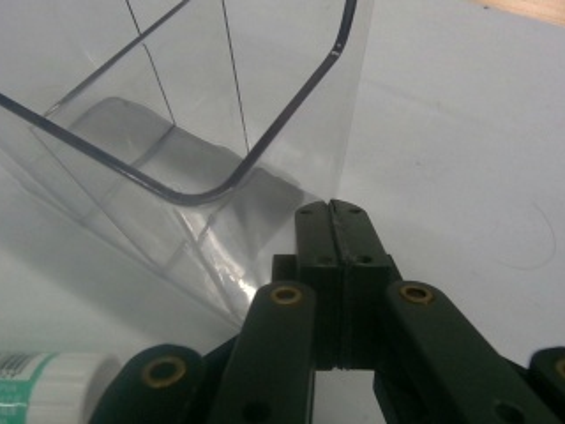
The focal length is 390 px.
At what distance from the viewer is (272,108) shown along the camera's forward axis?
191 millimetres

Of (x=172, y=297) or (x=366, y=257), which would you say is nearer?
(x=366, y=257)

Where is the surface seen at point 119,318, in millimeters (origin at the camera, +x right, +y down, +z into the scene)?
(-58, 38, 137)

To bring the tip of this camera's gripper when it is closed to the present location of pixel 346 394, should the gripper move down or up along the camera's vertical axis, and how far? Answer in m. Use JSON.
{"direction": "down", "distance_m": 0.052}

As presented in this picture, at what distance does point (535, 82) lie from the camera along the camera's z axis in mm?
190

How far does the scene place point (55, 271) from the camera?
0.147 m

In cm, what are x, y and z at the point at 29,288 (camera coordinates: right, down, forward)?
(-9.4, 2.8, 14.3)

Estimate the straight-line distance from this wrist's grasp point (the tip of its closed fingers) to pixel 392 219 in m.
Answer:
0.052

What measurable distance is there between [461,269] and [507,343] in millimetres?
29

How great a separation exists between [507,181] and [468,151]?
21 millimetres

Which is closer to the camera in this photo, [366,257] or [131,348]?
[366,257]

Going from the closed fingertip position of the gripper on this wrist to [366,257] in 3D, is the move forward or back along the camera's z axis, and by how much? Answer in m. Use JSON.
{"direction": "back", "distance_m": 0.032}

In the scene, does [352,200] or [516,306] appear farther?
[352,200]

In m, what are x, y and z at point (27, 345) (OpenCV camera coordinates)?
(-0.088, 0.046, 0.133)

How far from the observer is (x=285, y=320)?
0.210ft

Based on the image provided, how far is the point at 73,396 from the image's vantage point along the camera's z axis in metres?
0.101

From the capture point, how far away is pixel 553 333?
0.129m

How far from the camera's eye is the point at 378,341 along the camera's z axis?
7.5 centimetres

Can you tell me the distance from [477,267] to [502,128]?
0.244ft

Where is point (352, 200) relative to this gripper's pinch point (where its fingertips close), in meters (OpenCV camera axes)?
(0.017, -0.011, 0.047)

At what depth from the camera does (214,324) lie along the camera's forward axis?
0.405 feet

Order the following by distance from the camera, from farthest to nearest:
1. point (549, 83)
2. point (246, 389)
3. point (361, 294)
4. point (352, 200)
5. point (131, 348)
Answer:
point (549, 83) → point (352, 200) → point (131, 348) → point (361, 294) → point (246, 389)

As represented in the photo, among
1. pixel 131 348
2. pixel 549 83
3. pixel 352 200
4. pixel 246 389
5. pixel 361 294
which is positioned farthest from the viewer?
pixel 549 83

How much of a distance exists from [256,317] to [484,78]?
18.7cm

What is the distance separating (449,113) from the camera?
180mm

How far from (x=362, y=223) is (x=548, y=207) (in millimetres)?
107

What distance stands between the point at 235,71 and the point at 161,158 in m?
0.064
